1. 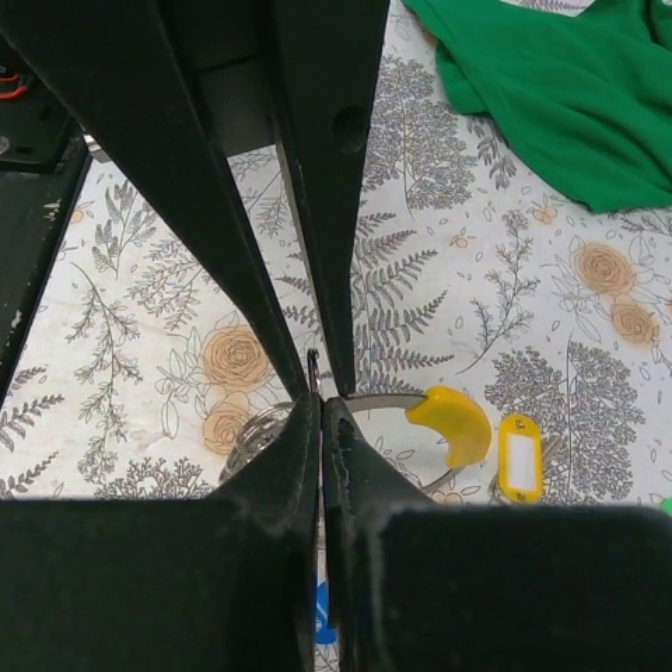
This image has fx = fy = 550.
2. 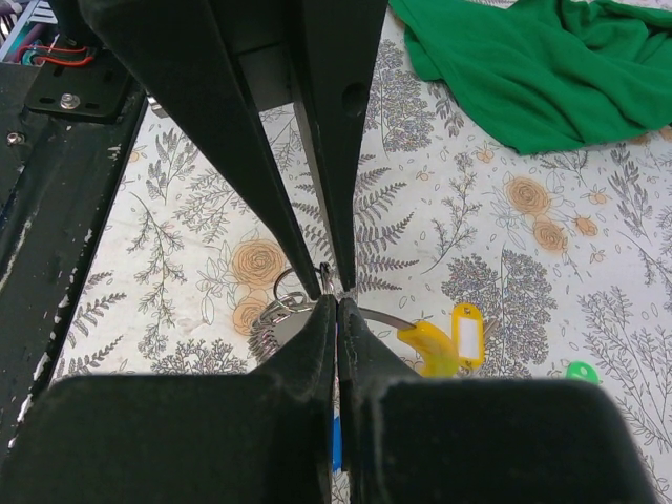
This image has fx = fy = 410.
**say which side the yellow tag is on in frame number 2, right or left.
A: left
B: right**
B

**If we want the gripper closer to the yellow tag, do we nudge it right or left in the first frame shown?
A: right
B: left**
A

